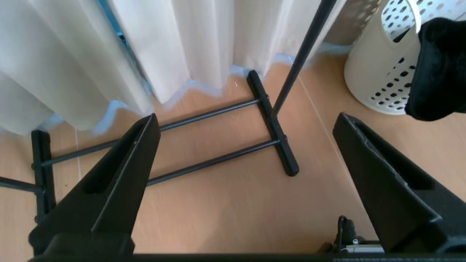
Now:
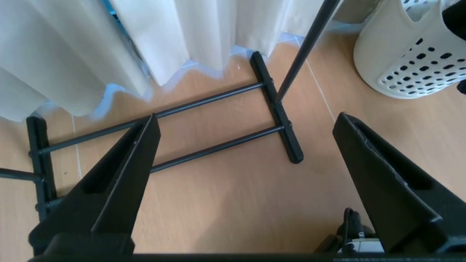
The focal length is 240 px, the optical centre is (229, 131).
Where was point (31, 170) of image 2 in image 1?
[33, 182]
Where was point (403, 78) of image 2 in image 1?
[390, 95]
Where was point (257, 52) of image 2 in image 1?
[253, 71]
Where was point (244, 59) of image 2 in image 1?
[241, 77]
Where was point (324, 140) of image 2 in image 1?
[318, 154]
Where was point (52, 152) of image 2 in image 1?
[54, 164]
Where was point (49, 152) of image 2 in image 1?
[51, 164]
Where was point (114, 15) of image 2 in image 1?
[121, 36]
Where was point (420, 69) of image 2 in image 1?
[405, 86]
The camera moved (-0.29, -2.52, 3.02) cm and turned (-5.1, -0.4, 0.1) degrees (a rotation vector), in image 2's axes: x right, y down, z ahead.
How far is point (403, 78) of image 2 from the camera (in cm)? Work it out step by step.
Match in image 1: (390, 95)
Lens distortion: small
Corrected for the turn = (390, 95) rotated by (5.1, 0.4, -0.1) degrees = (395, 72)
Parallax in x = 395 − 403 = -8 px, too small to triangulate
Depth ≈ 71.5 cm
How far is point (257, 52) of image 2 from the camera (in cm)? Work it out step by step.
Match in image 1: (253, 71)
Lens distortion: small
Corrected for the turn = (253, 71) rotated by (5.1, 0.4, -0.1) degrees = (255, 48)
Parallax in y = 48 − 52 = -4 px, too small to triangulate
Depth ≈ 84.6 cm
